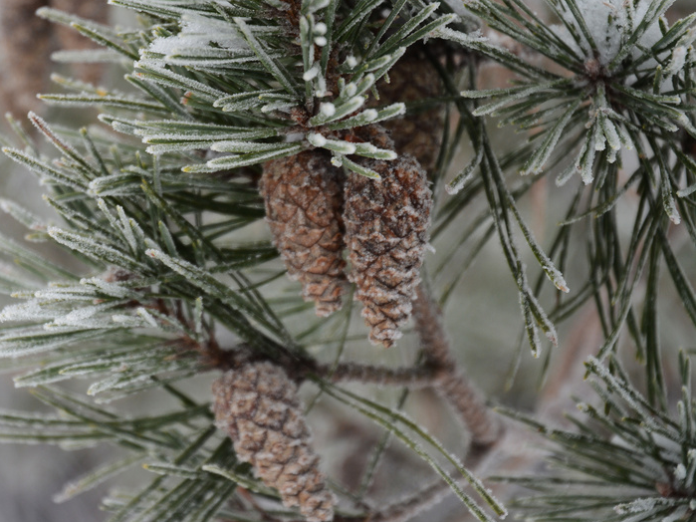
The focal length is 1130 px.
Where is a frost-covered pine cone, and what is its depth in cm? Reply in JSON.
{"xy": [386, 241], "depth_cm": 23.9}
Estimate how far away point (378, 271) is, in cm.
24.0
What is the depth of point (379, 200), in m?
0.240
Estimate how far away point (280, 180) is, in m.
0.246
